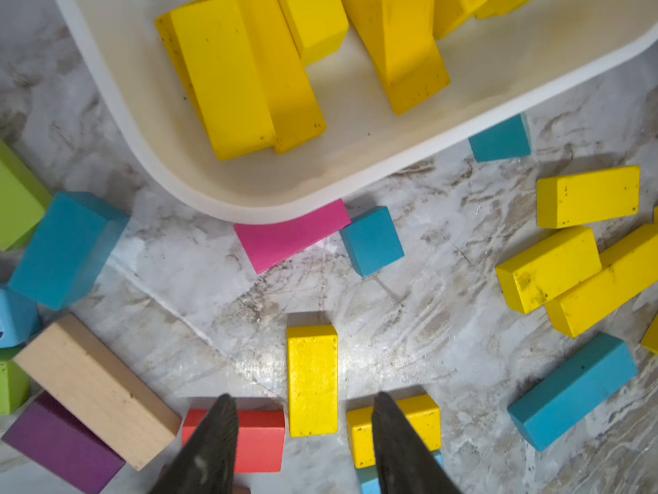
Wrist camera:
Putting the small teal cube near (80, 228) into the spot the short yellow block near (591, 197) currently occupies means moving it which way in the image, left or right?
right

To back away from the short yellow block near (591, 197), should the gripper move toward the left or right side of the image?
left

